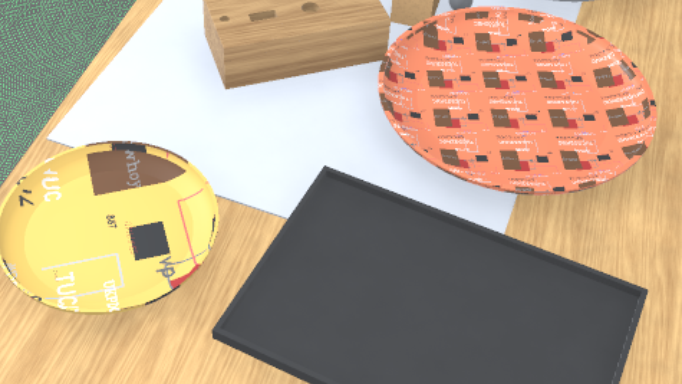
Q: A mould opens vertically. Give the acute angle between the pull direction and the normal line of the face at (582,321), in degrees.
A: 0
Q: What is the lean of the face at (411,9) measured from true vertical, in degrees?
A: 0
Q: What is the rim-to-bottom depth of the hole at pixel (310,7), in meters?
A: 0.011
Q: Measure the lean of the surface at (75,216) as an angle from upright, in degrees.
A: 90
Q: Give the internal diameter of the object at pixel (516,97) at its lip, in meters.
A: 0.251
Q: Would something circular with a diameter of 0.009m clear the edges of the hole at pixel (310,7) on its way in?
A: Yes
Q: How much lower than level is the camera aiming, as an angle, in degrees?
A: 48
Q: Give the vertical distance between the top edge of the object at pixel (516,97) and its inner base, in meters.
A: 0.020
